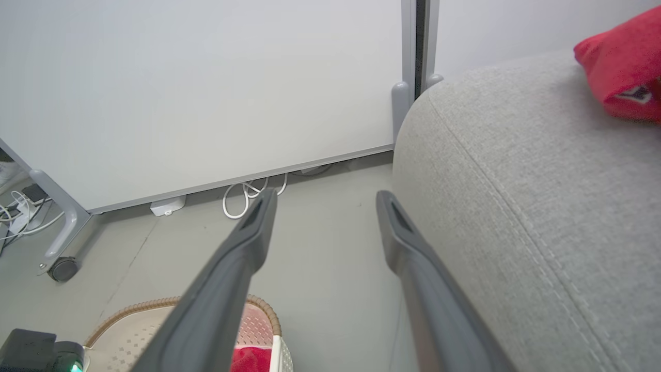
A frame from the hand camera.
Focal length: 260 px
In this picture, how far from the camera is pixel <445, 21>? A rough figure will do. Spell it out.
Fifty centimetres
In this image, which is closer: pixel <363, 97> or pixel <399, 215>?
Pixel <399, 215>
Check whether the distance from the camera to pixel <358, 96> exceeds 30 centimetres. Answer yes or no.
Yes
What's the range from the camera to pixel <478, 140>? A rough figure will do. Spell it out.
Twenty-one centimetres
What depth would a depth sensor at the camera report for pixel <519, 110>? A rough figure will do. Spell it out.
Twenty-one centimetres
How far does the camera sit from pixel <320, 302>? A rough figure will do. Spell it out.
Forty-eight centimetres
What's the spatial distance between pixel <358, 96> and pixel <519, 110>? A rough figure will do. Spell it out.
Forty-two centimetres
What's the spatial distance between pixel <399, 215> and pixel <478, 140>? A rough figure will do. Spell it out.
Sixteen centimetres
